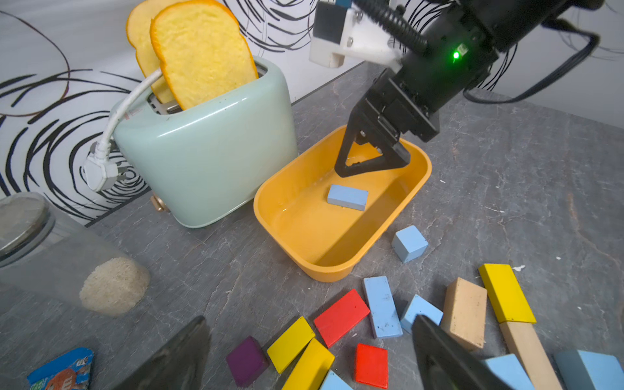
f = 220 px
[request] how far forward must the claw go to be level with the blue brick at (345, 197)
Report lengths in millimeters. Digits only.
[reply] 244
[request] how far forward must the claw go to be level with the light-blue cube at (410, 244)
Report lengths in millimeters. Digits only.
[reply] 158
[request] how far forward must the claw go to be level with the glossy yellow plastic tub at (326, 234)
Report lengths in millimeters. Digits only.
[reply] 202
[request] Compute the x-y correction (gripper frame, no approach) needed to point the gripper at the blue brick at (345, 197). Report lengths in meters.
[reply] right 0.056; down 0.068
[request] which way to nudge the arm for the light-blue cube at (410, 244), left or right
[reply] right
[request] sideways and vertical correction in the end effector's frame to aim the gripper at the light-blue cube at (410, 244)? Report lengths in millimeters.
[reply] right 127; down 88
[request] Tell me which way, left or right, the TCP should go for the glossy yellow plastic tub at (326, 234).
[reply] right
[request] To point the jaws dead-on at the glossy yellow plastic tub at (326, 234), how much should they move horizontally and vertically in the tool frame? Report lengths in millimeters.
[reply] right 23; down 106
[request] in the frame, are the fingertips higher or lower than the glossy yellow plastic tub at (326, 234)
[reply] lower
